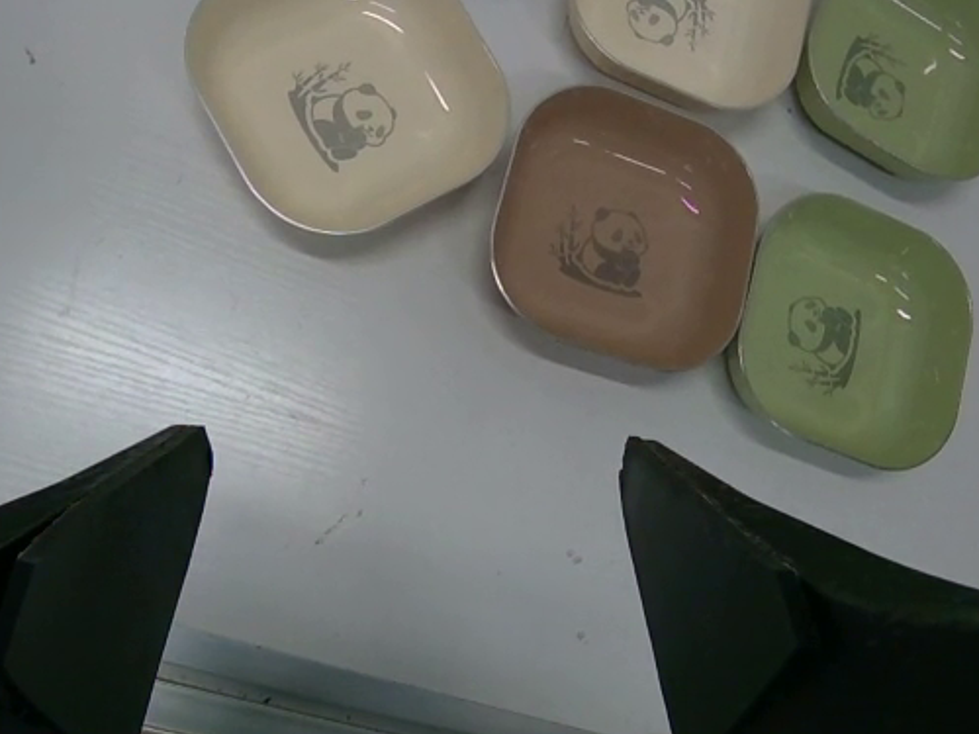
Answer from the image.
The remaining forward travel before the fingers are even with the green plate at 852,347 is 0.219m.
